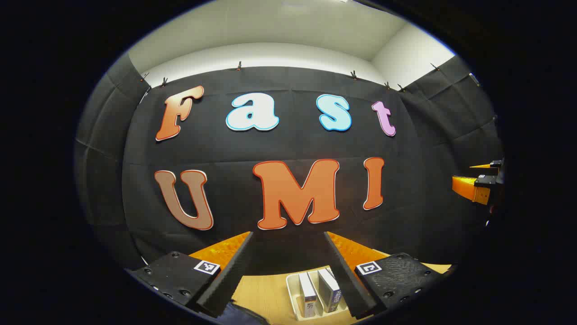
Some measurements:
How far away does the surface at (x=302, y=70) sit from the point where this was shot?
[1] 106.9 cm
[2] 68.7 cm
[2]
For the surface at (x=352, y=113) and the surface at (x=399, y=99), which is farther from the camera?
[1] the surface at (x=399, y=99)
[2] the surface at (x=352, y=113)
[1]
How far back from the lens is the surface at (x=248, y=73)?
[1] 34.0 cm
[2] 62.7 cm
[2]
